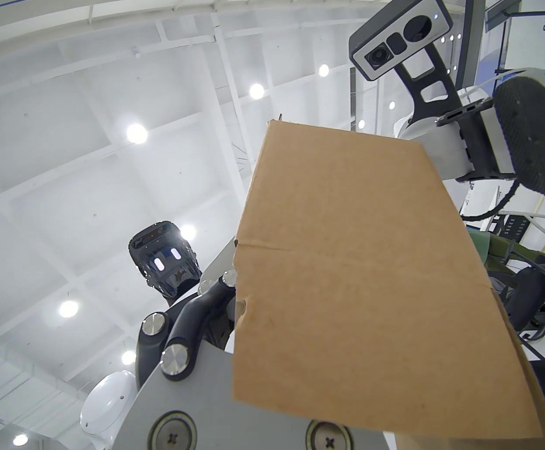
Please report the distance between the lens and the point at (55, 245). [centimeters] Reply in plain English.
The point at (55, 245) appears at a camera distance of 256 centimetres.
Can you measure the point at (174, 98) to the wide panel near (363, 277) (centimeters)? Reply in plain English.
The distance of the point at (174, 98) from the wide panel near (363, 277) is about 352 centimetres.
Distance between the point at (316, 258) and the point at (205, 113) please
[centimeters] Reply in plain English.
Straight-line distance, the point at (316, 258) to the point at (205, 113): 347 centimetres.
